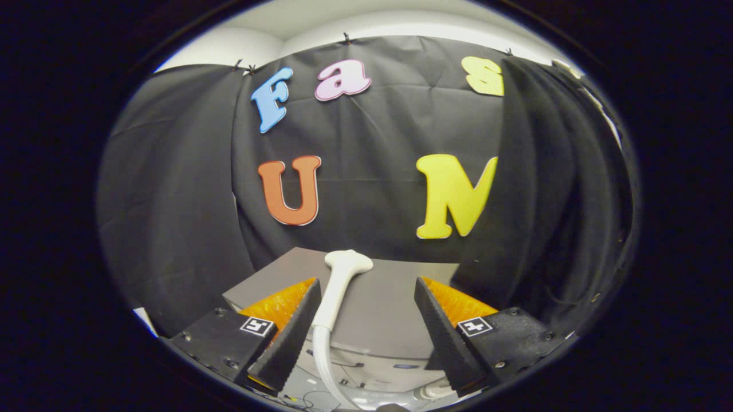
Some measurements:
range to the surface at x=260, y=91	57.5 cm
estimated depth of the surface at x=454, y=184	52.7 cm
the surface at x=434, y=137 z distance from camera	51.6 cm
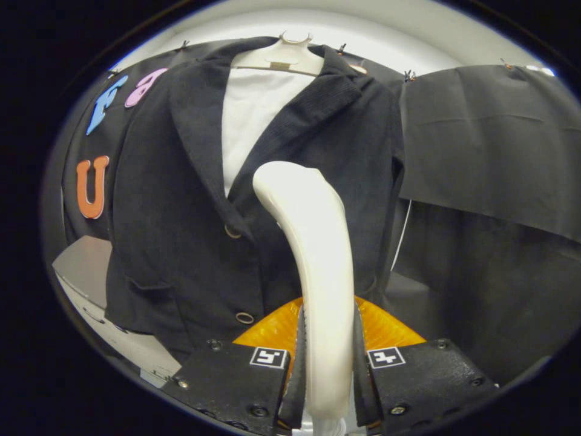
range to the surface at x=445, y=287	47.6 cm
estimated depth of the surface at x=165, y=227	16.0 cm
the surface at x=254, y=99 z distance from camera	16.3 cm
